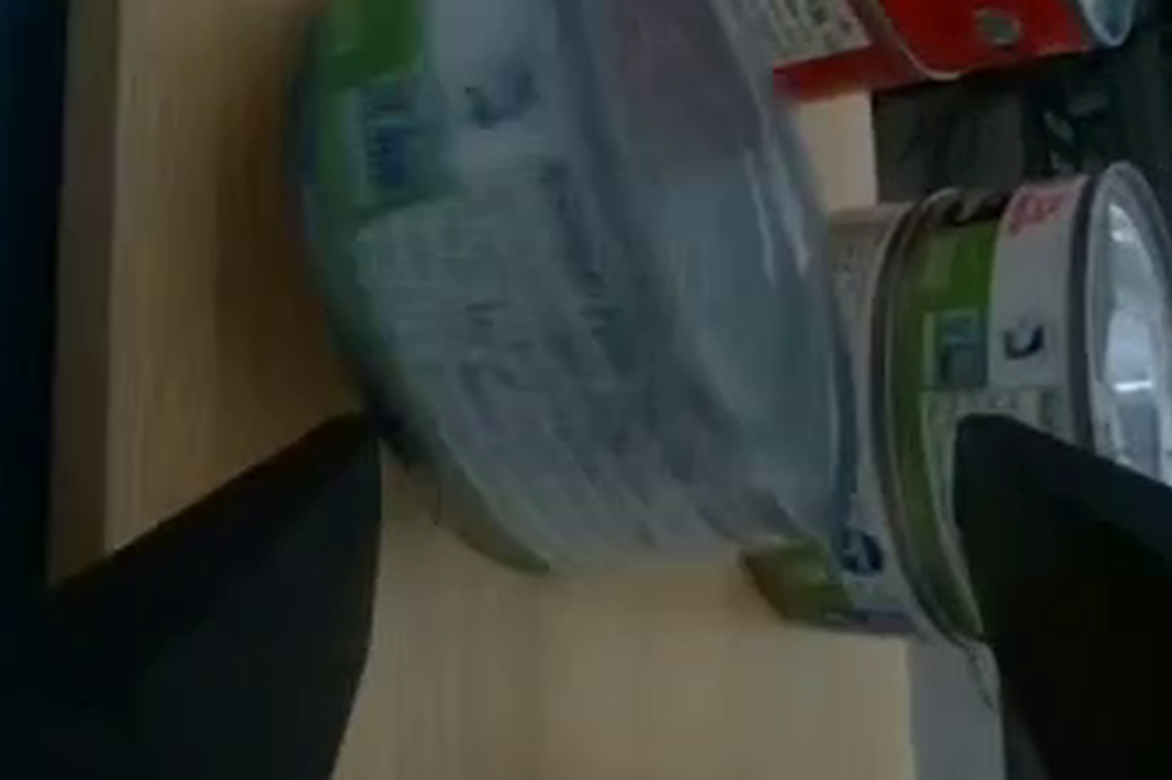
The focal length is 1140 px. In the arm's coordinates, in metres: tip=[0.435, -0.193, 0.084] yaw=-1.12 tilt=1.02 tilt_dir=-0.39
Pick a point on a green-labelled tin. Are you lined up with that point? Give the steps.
Green-labelled tin: at (551, 201)
Going straight down, the gripper lands at: (620, 454)
Gap right in the picture ≈ -0.013 m
Gap up in the picture ≈ 0.023 m
Picture right, in the arm's axes = (cos(yaw), sin(yaw)) = (cos(-1.12), sin(-1.12)) = (0.436, -0.900)
Picture up, in the arm's axes = (-sin(yaw), cos(yaw)) = (0.900, 0.436)
Move = gap right × picture right + gap up × picture up = -0.013 × (0.436, -0.900) + 0.023 × (0.900, 0.436) = (0.015, 0.022) m
Target = tip + move = (0.435, -0.193) + (0.015, 0.022) = (0.450, -0.171) m
Distance to move = √(0.015² + 0.022²) = 0.027 m
Lined up (within 0.02 m)? 0.027 ≥ 0.02, so no
